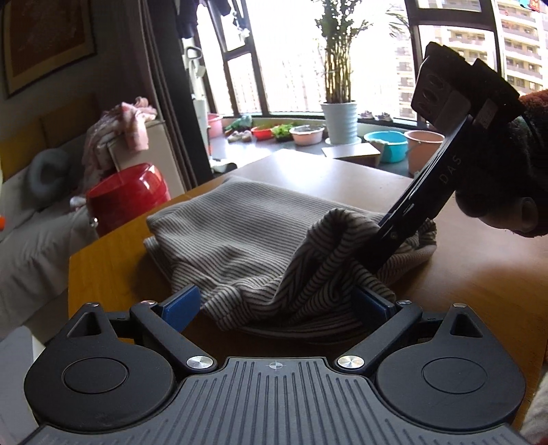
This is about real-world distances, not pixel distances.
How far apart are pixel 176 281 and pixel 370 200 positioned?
27.4 cm

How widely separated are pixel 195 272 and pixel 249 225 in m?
0.084

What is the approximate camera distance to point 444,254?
0.752 feet

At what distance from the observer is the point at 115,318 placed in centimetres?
8.2

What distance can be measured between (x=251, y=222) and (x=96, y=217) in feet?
1.697

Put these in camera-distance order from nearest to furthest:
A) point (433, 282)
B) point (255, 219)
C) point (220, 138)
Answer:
point (433, 282) → point (255, 219) → point (220, 138)

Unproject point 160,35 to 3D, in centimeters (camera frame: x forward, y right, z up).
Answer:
(103.3, -64.3, 107.6)

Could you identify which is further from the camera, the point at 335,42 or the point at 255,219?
the point at 335,42

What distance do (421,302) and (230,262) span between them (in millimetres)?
181

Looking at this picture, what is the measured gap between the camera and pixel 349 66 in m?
1.718

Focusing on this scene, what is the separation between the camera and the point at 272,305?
16.8cm

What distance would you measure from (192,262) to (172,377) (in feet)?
0.631

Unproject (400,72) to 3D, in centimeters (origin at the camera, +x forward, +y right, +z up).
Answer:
(160.6, 101.3, 124.2)

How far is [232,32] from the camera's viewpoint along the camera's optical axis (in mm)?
2651

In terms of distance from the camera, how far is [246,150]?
2579 millimetres

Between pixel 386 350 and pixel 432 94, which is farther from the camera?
pixel 432 94

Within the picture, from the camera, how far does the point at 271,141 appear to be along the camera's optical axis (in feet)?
8.858

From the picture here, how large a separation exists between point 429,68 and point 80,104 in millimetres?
1785

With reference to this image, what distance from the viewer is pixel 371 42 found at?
1607mm

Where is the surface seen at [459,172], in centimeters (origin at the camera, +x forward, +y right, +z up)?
(12.4, 11.2, 3.3)

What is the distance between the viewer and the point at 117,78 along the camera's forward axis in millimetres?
1225

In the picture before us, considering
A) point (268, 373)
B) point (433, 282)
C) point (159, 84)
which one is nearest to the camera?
point (268, 373)

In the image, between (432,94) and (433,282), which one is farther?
(433,282)
